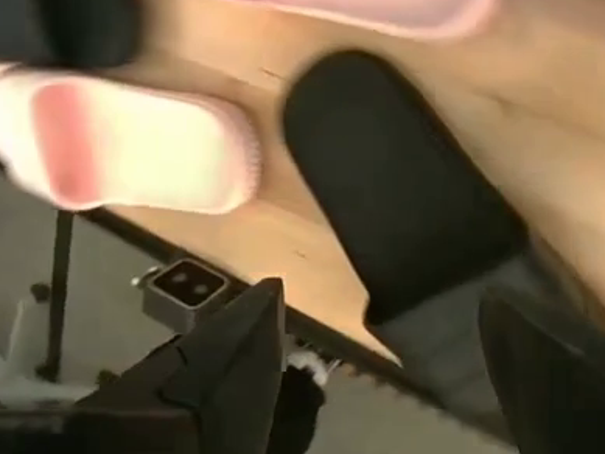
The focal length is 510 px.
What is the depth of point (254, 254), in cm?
36.0
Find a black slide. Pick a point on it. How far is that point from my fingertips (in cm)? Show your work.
Where the fingertips would meet: at (395, 298), depth ≈ 10.9 cm
Black slide: at (430, 229), depth ≈ 27.3 cm
Forward = object depth − fingertip depth = 27.3 − 10.9 = 16.4 cm
Right of the fingertips ≈ 3.5 cm
Down from the fingertips ≈ -0.9 cm
Total distance = √(forward² + right² + down²) = √(16.4² + 3.5² + (-0.9)²) = 16.8 cm
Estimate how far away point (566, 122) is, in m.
0.252
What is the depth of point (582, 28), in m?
0.237
